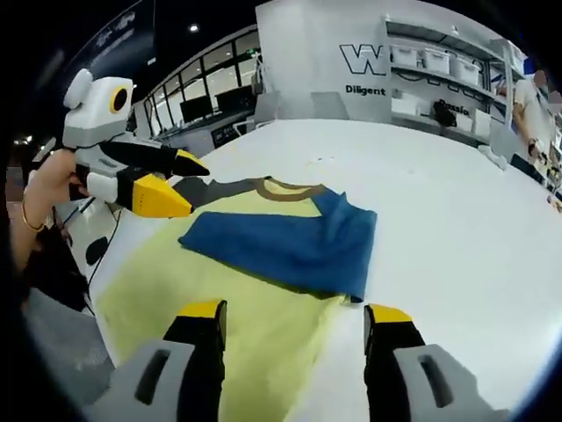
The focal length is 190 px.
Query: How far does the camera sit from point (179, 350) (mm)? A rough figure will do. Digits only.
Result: 50
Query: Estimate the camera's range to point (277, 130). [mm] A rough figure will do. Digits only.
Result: 782
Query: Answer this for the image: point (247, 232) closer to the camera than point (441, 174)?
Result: Yes.
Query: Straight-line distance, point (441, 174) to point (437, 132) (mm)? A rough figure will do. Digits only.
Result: 1927
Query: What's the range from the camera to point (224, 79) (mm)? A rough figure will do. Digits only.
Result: 2832
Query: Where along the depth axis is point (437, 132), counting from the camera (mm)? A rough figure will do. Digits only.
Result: 1449
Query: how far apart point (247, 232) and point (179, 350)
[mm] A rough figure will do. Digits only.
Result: 217
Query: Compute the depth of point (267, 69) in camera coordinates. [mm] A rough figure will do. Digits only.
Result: 1831
